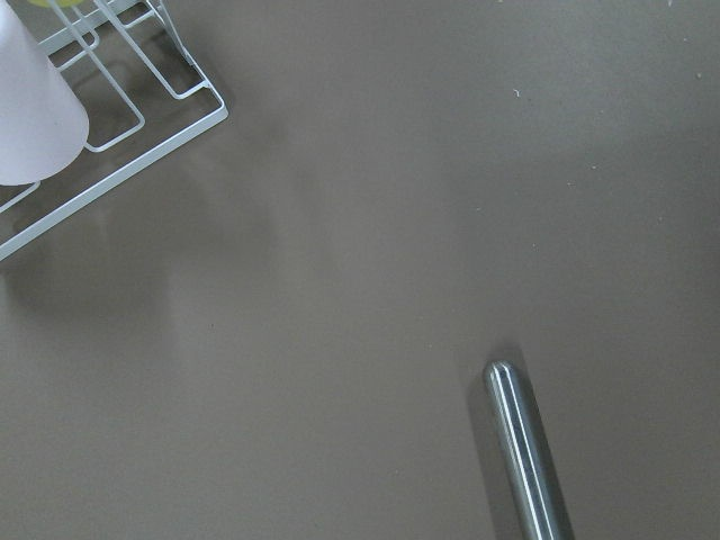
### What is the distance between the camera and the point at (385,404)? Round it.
That's 0.36 meters.

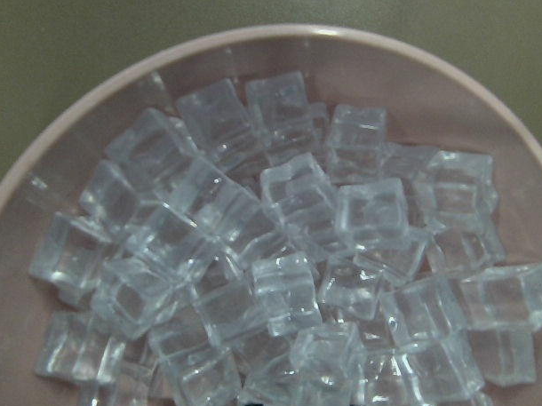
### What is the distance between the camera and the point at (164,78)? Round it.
That's 0.12 meters.

